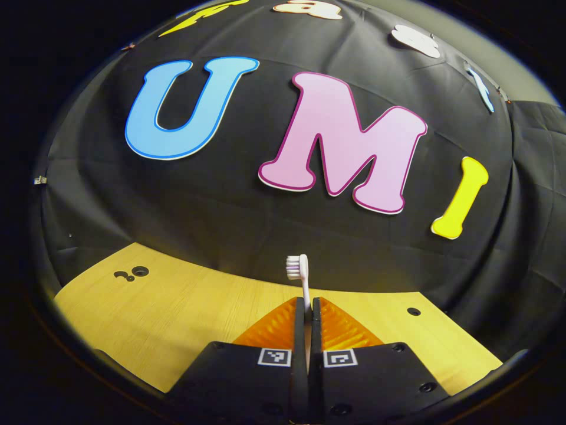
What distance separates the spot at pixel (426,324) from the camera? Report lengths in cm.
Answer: In camera coordinates, the spot at pixel (426,324) has a depth of 34.3 centimetres.
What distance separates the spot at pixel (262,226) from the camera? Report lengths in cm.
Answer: In camera coordinates, the spot at pixel (262,226) has a depth of 44.1 centimetres.
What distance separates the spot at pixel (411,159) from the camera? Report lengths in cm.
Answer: In camera coordinates, the spot at pixel (411,159) has a depth of 36.4 centimetres.
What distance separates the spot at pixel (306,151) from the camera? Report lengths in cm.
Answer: In camera coordinates, the spot at pixel (306,151) has a depth of 37.8 centimetres.
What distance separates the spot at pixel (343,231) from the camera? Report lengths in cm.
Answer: In camera coordinates, the spot at pixel (343,231) has a depth of 44.0 centimetres.
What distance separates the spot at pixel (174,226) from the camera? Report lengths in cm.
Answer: In camera coordinates, the spot at pixel (174,226) has a depth of 44.8 centimetres.
